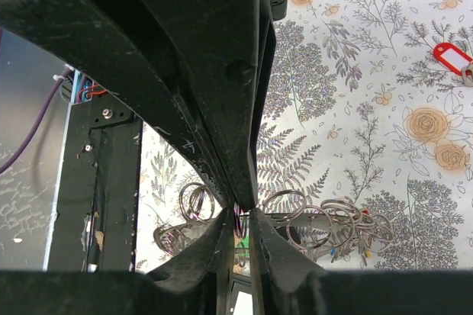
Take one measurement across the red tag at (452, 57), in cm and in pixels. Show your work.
True size ≈ 3.7 cm
Edge pixels: (437, 45), (464, 67)
Size in the image = sqrt((464 - 437)^2 + (67 - 45)^2) = 35 px
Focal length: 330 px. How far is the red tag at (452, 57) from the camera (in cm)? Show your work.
Distance from the camera = focal length * true size / size in the image = 330 * 3.7 / 35 = 34.9 cm
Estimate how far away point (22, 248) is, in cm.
43.1
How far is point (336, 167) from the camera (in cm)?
35.0
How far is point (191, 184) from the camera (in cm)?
38.3
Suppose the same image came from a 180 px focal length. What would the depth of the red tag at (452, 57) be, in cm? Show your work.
Distance from the camera = focal length * true size / size in the image = 180 * 3.7 / 35 = 19.0 cm
